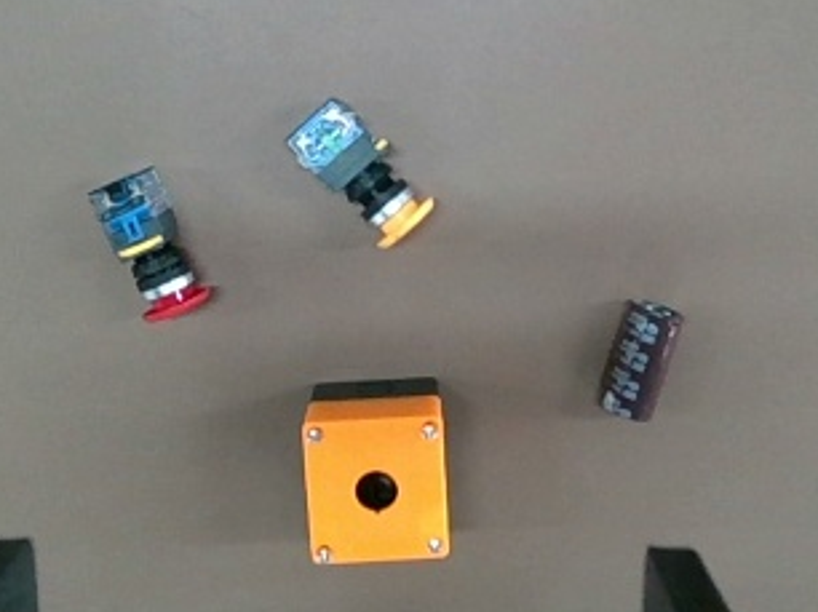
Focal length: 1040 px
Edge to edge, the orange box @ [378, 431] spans 3 inches.
